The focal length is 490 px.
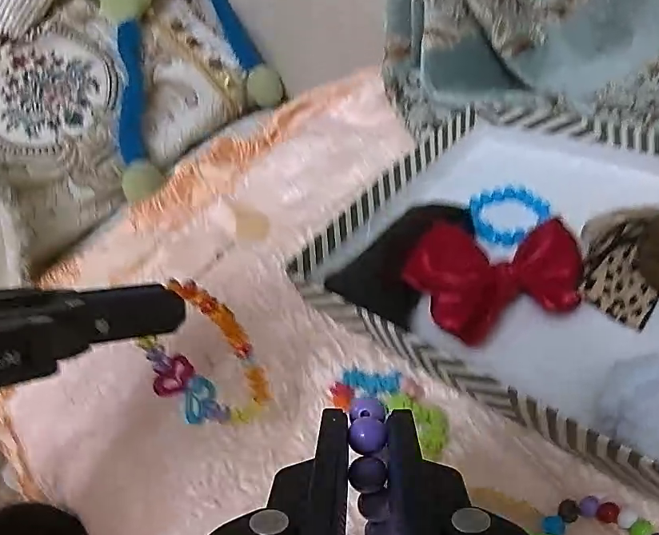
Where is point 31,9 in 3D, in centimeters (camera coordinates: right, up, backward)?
(-52.6, 46.1, -66.5)

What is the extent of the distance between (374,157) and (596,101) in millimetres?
220

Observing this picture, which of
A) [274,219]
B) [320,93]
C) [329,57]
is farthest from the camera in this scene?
[329,57]

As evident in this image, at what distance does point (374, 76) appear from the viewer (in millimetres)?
620

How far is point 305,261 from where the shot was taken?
13.41 inches

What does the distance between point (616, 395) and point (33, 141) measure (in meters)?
0.795

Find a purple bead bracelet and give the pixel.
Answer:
[368,445]

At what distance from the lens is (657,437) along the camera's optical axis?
0.148 m

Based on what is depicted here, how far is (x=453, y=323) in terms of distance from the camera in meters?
0.266

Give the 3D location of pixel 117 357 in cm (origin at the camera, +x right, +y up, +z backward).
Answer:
(-16.4, -6.7, -35.2)

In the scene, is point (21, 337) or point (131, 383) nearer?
point (21, 337)

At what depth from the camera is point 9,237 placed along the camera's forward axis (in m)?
0.533

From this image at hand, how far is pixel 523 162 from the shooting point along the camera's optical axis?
14.80 inches

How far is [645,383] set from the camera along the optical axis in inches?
6.54

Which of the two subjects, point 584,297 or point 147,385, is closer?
point 584,297

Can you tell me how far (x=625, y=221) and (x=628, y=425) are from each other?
132mm

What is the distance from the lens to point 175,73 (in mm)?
769

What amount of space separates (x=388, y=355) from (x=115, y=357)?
0.213m
